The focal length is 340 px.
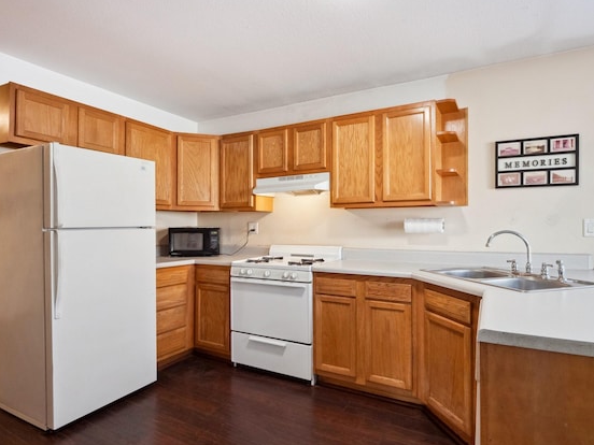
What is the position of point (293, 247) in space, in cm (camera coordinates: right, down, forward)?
(-3, 24, 319)

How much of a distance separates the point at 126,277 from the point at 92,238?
361 millimetres

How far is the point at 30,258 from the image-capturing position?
2045 millimetres

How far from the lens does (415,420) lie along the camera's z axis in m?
2.00

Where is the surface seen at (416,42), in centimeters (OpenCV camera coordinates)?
(78, -116, 219)

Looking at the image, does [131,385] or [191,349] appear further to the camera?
[191,349]

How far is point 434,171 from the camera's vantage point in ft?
7.82

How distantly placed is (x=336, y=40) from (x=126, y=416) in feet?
8.88

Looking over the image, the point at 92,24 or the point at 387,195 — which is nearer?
the point at 92,24

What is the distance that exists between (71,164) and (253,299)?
1.52 meters

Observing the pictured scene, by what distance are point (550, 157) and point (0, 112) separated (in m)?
3.63

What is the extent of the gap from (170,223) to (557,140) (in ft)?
11.2

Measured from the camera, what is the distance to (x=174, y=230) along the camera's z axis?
3316 millimetres

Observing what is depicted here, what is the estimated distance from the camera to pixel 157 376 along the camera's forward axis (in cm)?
266

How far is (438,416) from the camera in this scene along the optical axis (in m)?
1.94

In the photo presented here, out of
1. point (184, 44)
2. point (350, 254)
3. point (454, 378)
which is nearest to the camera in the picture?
point (454, 378)

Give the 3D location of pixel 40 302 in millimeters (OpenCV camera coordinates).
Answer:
(-1470, 463, 1979)

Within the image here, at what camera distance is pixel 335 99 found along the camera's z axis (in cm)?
310

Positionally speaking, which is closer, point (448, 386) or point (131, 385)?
point (448, 386)

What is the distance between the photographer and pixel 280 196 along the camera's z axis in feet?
11.0

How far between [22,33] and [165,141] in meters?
1.24

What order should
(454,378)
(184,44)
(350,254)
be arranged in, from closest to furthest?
1. (454,378)
2. (184,44)
3. (350,254)

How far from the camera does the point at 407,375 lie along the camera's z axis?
214cm
